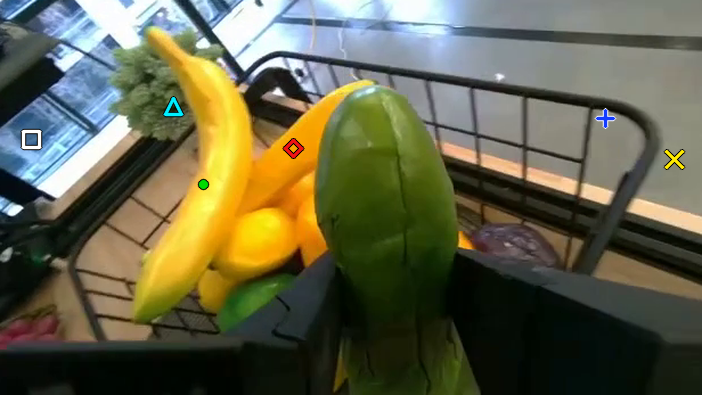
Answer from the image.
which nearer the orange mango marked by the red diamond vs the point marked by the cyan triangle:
the orange mango marked by the red diamond
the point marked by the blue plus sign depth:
48.3 in
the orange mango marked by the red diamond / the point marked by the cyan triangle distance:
10.2 in
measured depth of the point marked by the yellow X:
42.0 in
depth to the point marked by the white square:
115.9 in
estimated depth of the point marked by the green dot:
10.1 in
